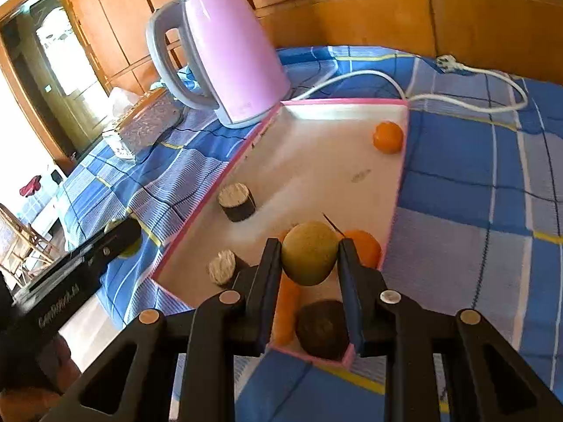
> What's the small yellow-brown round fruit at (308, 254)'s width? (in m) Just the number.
0.024
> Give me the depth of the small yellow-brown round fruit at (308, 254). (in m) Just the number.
0.107
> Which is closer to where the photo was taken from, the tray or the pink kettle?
tray
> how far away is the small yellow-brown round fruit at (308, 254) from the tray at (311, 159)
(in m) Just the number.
0.218
